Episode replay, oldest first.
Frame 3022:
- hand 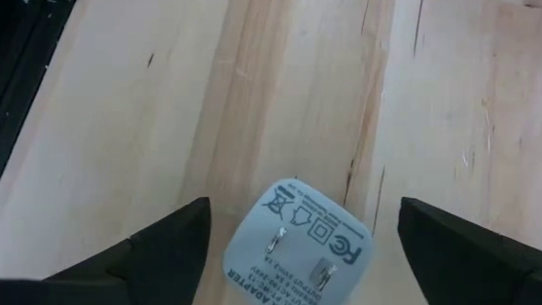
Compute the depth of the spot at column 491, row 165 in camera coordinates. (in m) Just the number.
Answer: 0.122
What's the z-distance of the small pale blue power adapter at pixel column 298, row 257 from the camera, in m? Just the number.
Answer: 0.079
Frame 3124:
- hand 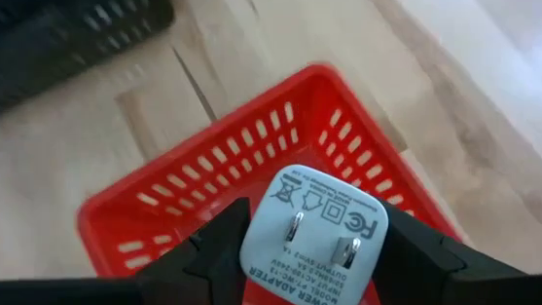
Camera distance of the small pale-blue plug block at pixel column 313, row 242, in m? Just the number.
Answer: 0.081
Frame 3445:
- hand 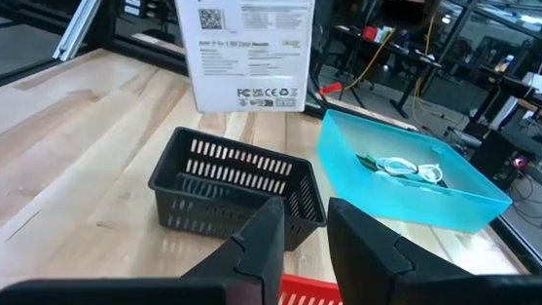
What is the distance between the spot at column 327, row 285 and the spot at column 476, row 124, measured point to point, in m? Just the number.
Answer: 4.269
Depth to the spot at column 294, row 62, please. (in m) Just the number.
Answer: 0.226
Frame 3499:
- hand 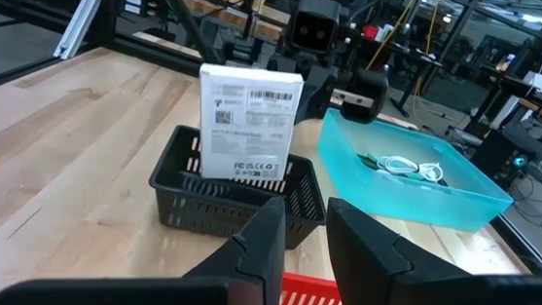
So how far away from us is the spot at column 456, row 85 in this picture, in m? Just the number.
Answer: 4.268
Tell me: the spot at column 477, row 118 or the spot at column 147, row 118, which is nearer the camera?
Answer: spot at column 147, row 118
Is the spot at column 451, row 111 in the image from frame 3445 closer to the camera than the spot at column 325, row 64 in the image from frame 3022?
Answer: no
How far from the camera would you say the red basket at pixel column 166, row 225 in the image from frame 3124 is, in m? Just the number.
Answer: 0.159
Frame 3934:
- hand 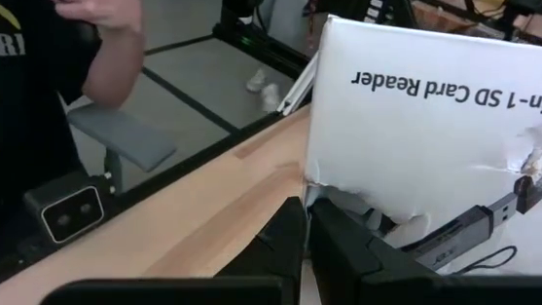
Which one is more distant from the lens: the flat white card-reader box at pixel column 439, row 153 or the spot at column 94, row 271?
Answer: spot at column 94, row 271
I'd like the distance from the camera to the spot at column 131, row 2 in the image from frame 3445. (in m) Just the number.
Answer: 1.610
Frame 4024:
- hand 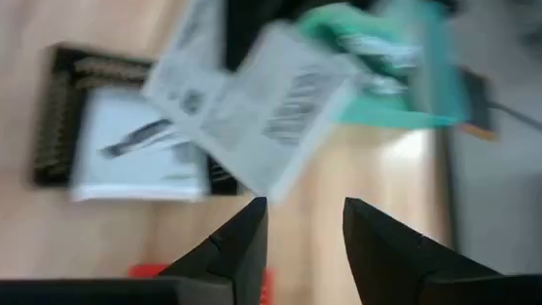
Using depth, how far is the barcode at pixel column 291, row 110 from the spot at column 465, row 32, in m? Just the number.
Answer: 2.664
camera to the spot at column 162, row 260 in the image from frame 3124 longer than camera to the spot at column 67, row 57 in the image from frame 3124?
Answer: no
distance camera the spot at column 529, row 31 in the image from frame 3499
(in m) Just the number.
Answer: 3.947
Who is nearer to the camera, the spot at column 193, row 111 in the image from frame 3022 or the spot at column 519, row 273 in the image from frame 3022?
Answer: spot at column 519, row 273 in the image from frame 3022
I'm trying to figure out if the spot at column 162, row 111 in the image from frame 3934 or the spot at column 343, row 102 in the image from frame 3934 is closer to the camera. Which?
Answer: spot at column 343, row 102 in the image from frame 3934
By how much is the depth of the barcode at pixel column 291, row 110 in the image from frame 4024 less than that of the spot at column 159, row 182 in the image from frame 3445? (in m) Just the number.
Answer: 0.095
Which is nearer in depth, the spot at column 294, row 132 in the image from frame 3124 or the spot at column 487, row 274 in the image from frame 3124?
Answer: spot at column 487, row 274 in the image from frame 3124
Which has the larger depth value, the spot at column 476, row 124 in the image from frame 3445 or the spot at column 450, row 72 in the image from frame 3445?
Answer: spot at column 450, row 72 in the image from frame 3445
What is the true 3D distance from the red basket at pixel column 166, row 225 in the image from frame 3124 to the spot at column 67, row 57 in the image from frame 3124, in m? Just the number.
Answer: 0.105
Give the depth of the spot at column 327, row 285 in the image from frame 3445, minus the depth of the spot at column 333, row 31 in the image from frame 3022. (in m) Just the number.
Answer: 0.076
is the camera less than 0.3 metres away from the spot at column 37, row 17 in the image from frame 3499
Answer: no
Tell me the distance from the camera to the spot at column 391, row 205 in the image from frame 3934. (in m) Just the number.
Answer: 0.106
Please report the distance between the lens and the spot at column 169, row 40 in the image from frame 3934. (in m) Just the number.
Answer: 2.145
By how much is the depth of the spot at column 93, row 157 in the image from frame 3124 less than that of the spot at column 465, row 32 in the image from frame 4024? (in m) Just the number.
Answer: 2.086
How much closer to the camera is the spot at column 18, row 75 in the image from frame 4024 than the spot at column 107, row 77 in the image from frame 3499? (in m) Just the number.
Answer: 0.235
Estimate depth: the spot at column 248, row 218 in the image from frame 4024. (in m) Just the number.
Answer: 0.086
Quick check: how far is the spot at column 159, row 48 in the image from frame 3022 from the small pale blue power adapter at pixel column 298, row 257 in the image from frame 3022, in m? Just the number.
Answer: 0.111
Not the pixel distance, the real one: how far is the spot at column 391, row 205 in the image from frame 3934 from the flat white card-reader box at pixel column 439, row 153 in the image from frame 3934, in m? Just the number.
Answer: 0.023
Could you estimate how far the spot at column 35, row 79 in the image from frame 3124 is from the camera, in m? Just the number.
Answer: 0.176
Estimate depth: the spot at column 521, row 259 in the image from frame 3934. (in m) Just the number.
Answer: 0.108
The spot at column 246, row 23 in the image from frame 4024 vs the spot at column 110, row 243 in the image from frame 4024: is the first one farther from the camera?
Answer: no
